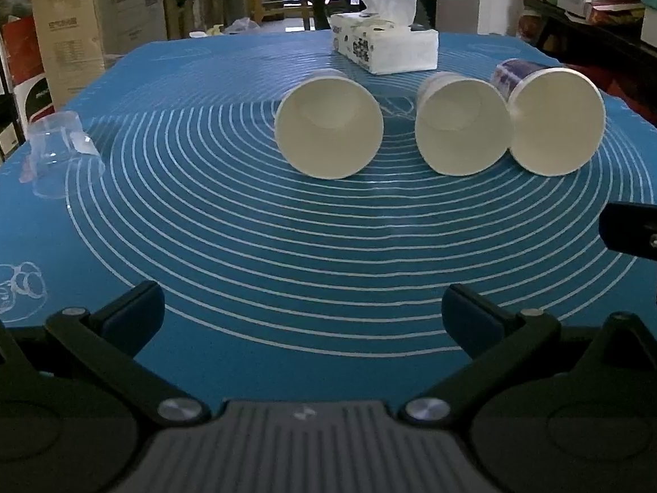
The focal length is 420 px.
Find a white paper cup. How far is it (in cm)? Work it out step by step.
Pixel: (328, 125)
Opposite edges: (287, 161), (371, 94)
Size in the image = √((371 - 287)² + (161 - 94)²) = 107 px
True size ≈ 7.0 cm
Distance = focal length × true size / size in the image = 420 × 7.0 / 107 = 27.5 cm
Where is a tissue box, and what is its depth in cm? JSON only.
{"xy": [382, 46], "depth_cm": 45.2}
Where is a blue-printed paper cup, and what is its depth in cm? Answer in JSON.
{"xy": [558, 112], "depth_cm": 26.1}
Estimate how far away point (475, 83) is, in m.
0.257
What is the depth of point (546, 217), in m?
0.240
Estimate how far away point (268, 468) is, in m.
0.048
